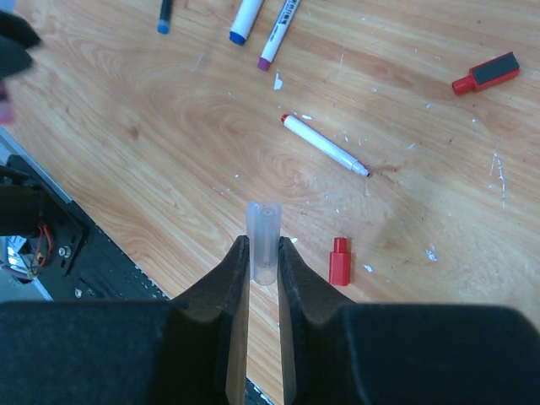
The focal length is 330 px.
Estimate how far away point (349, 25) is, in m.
0.250
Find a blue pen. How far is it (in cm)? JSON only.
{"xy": [165, 23], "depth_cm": 33.4}
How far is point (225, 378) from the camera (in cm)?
6.3
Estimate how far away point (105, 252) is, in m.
0.366
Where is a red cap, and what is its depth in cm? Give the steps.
Location: (340, 257)
Edge pixels: (339, 284), (341, 238)
Size in pixels = sqrt((341 - 339)^2 + (284 - 238)^2) = 46 px
Actual size ≈ 3.3 cm
Depth = focal length * actual size / size in pixels = 330 * 3.3 / 46 = 23.7 cm
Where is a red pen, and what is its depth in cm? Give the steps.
Location: (499, 69)
Edge pixels: (480, 64), (489, 86)
Size in pixels = sqrt((489 - 480)^2 + (86 - 64)^2) = 24 px
Actual size ≈ 1.4 cm
Depth = focal length * actual size / size in pixels = 330 * 1.4 / 24 = 19.2 cm
